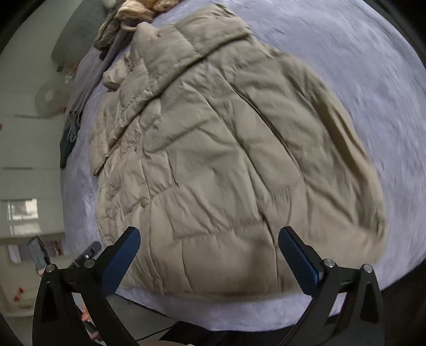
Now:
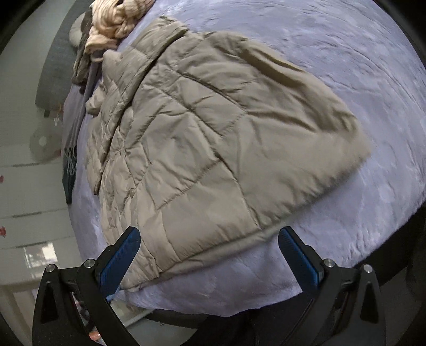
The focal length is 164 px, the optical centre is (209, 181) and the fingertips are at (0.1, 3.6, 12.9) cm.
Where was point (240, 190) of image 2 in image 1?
[275, 258]
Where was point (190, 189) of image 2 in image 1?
[221, 235]
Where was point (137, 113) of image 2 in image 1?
[168, 113]
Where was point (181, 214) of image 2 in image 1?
[206, 255]
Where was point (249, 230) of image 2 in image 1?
[271, 290]
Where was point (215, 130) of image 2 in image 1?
[266, 186]
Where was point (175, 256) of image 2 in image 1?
[189, 288]
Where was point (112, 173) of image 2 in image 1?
[122, 169]
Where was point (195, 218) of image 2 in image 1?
[221, 265]
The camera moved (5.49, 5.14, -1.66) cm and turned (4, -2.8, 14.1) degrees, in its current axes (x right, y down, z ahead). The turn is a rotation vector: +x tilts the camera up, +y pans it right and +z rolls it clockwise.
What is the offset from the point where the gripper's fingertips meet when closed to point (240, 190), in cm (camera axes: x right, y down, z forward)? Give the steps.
Same point in image 1: (275, 258)
Lens distortion: too large to triangulate
Estimated depth ~ 13.2 cm
Right of the camera = (x - centre x) * depth / focal length = (240 - 209) * 13.2 / 164 = 2.5 cm
Down from the camera = (y - centre y) * depth / focal length = (190 - 181) * 13.2 / 164 = 0.7 cm
Offset = (right, down, depth) - fingertips = (2.5, 0.7, 13.2) - (0.1, 3.6, 12.9) = (2.4, -2.9, 0.3) cm
Between the fingers? no
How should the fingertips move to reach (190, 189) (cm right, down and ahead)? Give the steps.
Same point in image 1: (221, 235)
Lens distortion: small
Corrected for the turn = (221, 235) rotated by (-4, 2.8, -14.1) degrees = (244, 243)
Parallax in x = 244 - 190 = 54 px
Pixels from centre = 244 - 209 = 35 px
Depth = (focal length * move right - pixels from centre * move ahead) / parallax = (164 * 5.49 - 35 * (-1.66)) / 54 = (900.36 - (-58.1)) / 54 = 958.46 / 54 = 17.7 cm
Right of the camera = (x - centre x) * depth / focal length = (190 - 209) * 17.7 / 164 = -2.1 cm
Down from the camera = (y - centre y) * depth / focal length = (189 - 181) * 17.7 / 164 = 0.9 cm
Offset = (right, down, depth) - fingertips = (-2.1, 0.9, 17.7) - (0.1, 3.6, 12.9) = (-2.2, -2.7, 4.8) cm
Between the fingers? no
